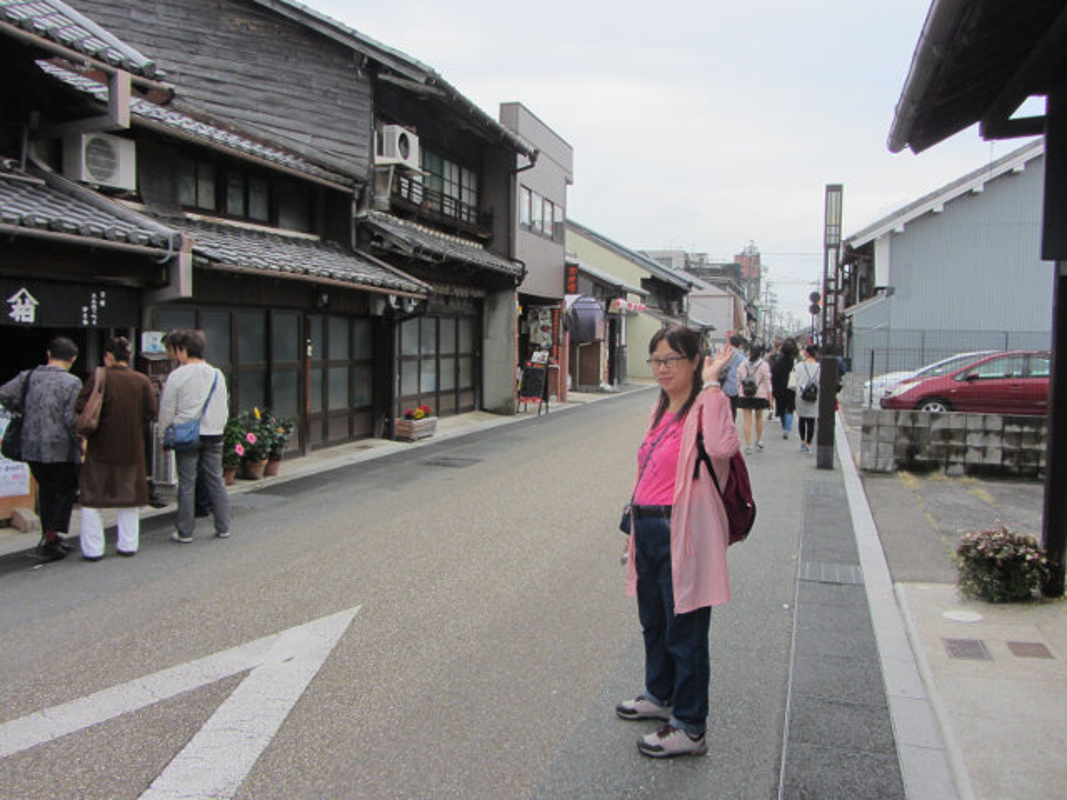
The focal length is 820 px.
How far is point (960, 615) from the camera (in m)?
5.37
